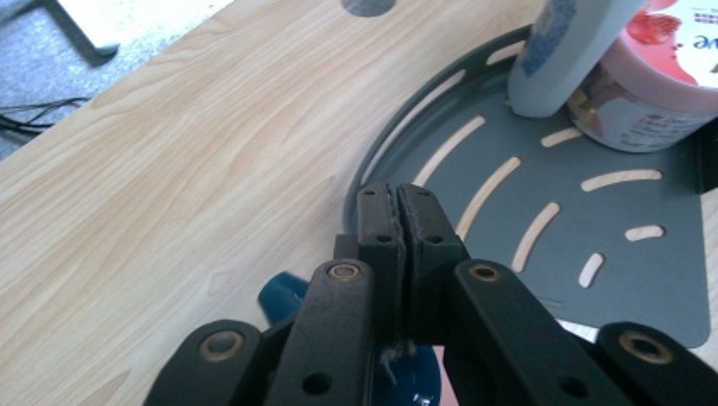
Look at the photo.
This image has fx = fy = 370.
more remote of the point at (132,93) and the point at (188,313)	the point at (132,93)
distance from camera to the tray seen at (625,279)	22.7 cm
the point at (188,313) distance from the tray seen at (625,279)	27.5 cm
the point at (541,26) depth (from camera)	21.8 cm
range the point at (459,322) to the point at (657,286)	22.3 cm
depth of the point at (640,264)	22.9 cm
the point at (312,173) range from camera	26.3 cm
